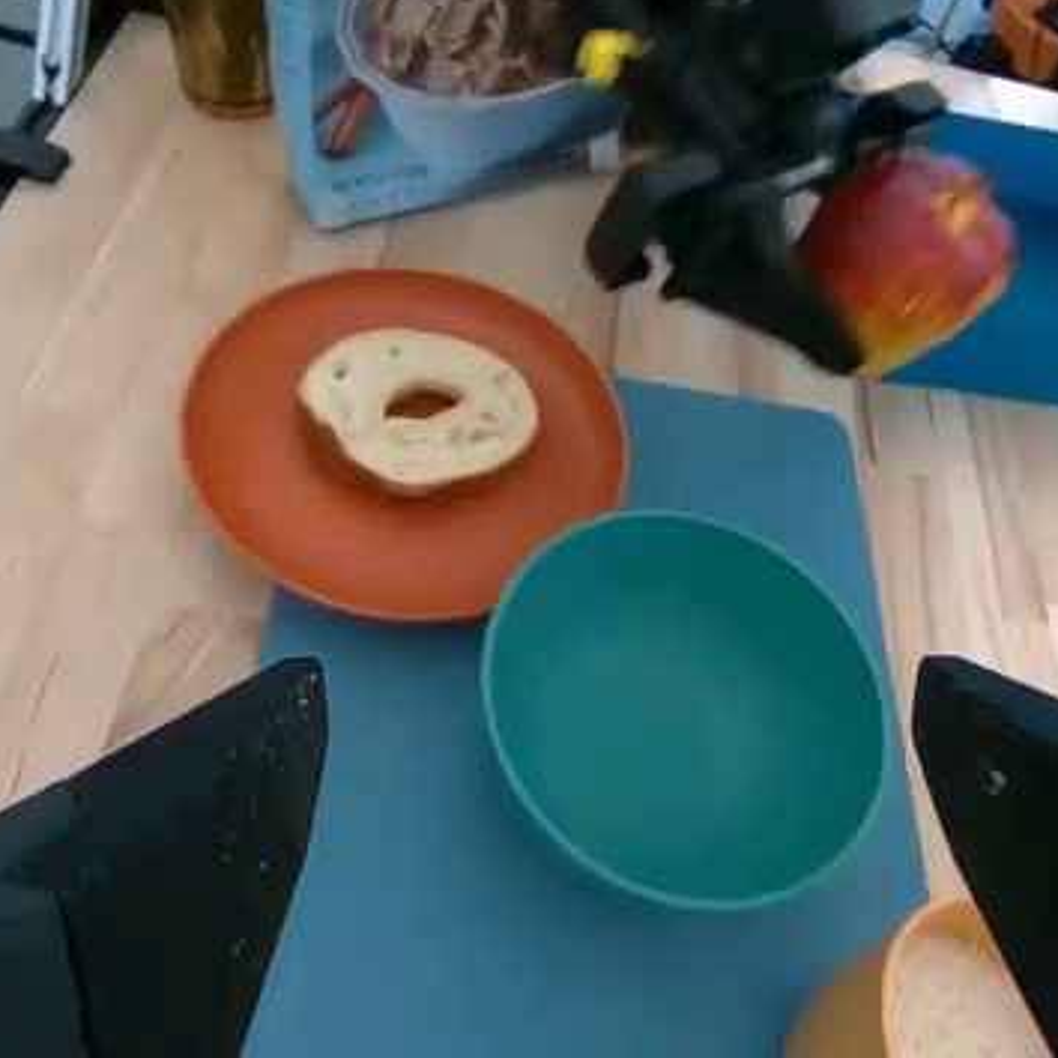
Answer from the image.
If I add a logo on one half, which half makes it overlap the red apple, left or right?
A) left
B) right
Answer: B
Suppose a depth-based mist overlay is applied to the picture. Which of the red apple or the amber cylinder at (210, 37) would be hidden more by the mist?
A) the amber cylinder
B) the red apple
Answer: A
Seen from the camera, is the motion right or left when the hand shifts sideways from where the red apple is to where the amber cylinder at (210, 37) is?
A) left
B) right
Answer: A
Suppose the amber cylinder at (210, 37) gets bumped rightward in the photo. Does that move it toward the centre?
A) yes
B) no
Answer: A
